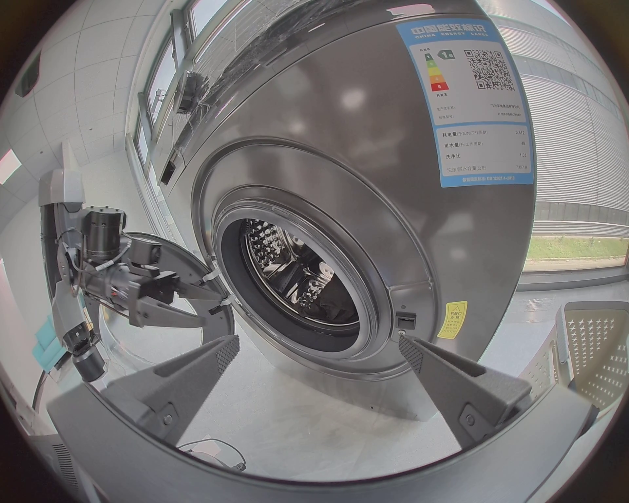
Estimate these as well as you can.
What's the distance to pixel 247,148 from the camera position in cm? 14.9 cm
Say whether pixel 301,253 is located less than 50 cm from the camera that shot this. no
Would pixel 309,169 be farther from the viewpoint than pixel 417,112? yes
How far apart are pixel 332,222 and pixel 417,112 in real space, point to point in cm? 10.7 cm
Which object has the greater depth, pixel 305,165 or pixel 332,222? pixel 332,222
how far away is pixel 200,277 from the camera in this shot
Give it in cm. 33.4 cm
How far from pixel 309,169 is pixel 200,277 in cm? 34.5 cm
